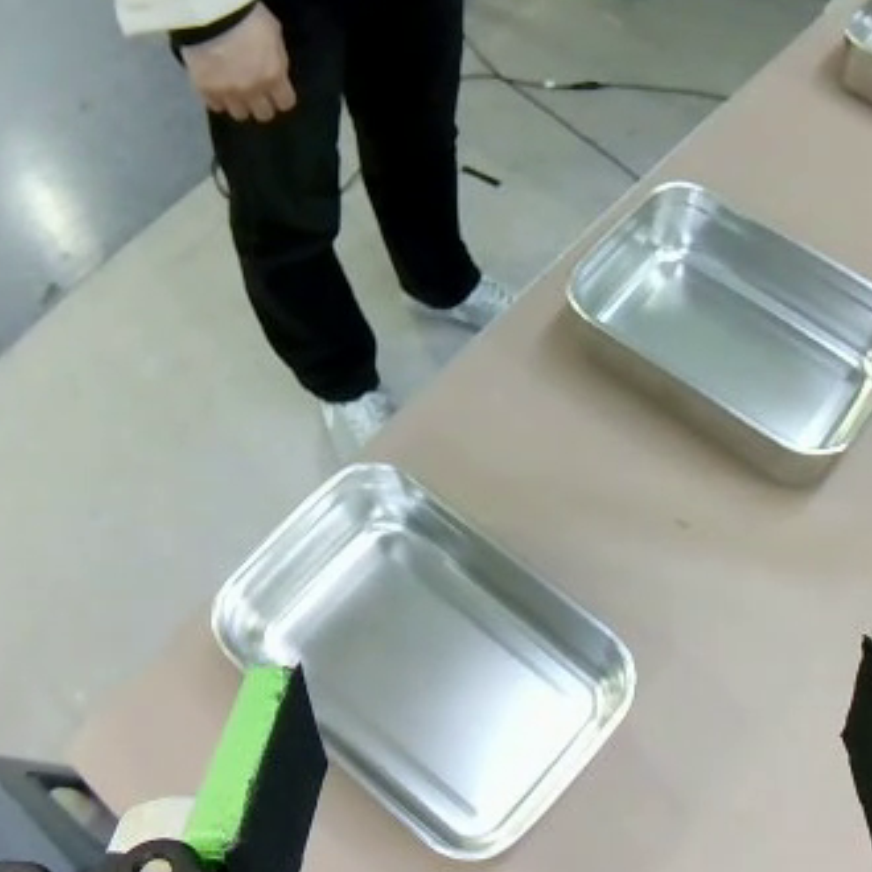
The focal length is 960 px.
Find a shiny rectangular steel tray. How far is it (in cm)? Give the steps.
Position in the image: (469, 688)
Edge pixels: (283, 526), (570, 784)
Apparent size = √((570 - 283)² + (784 - 526)²) = 386 px
Actual size ≈ 18.7 cm
Depth = focal length × actual size / apparent size = 960 × 18.7 / 386 = 46.5 cm
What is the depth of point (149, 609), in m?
1.464
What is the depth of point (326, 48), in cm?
95.6
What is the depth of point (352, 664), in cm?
47.8
